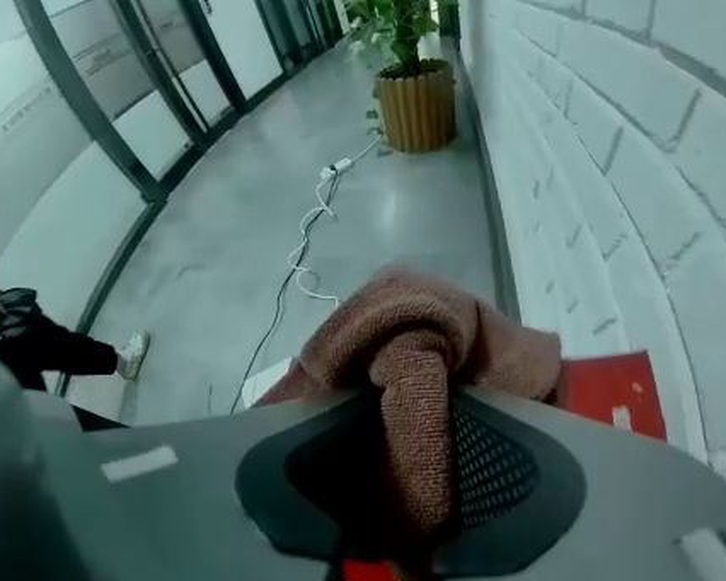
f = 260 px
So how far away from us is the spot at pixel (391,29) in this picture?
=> 28.8 inches.
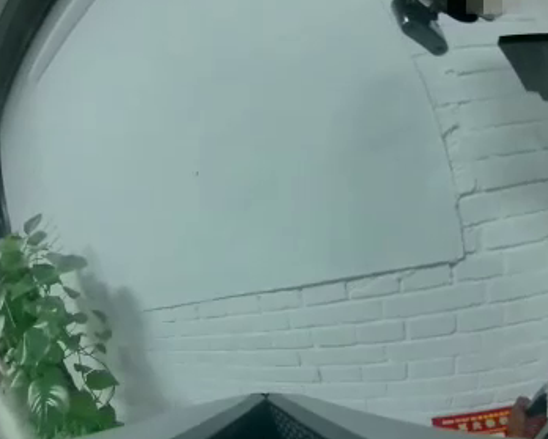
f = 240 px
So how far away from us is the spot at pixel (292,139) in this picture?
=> 21.9 inches.
